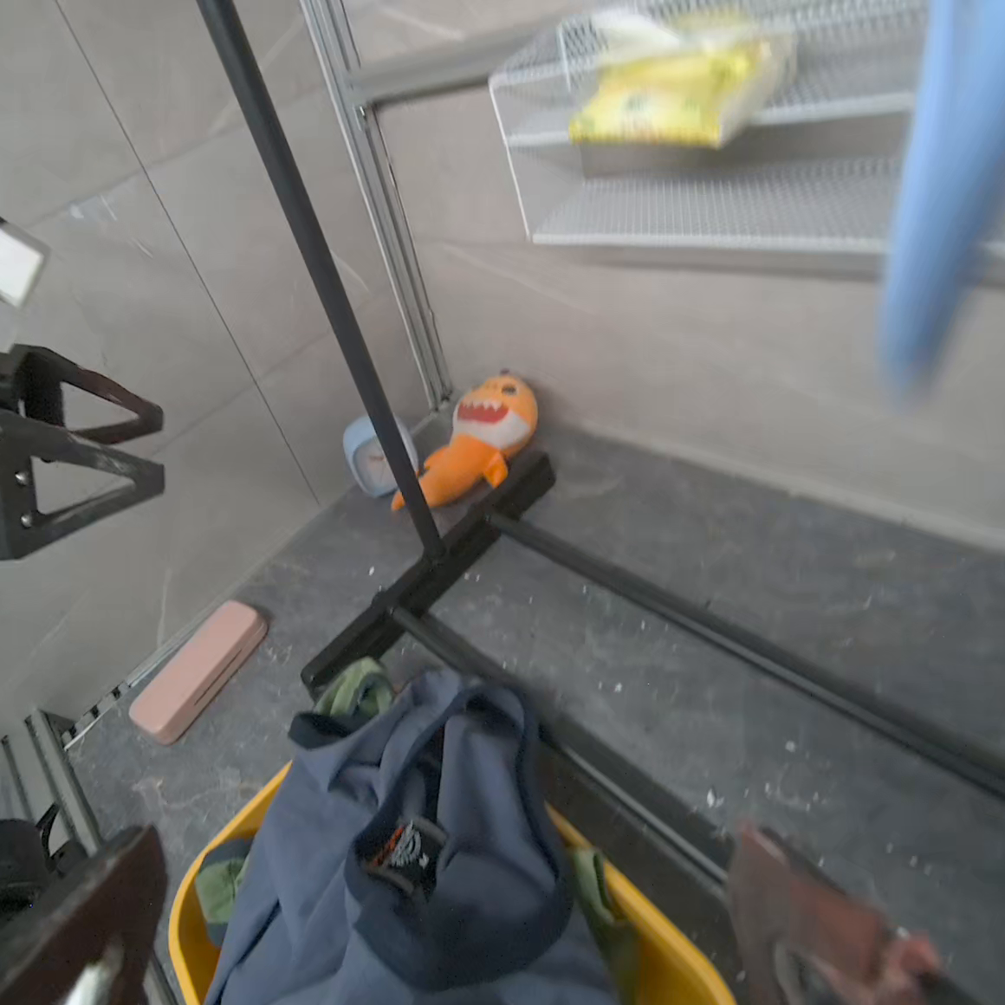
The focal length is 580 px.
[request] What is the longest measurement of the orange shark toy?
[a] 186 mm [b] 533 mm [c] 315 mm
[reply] a
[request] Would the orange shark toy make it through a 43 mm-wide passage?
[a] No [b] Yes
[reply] a
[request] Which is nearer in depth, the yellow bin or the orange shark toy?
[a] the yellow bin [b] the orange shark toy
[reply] a
